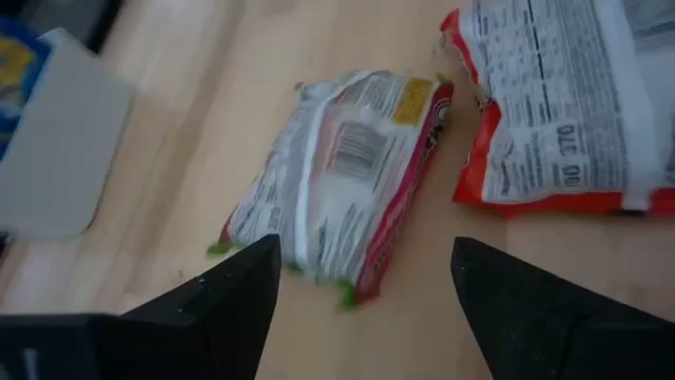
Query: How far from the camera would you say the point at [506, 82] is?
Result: about 14.6 cm
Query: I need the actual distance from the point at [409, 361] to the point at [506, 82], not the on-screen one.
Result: about 13.5 cm
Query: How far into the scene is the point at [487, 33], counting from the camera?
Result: about 16.0 cm
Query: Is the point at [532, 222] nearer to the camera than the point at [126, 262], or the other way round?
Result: the point at [532, 222]
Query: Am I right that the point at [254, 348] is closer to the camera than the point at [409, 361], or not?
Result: yes
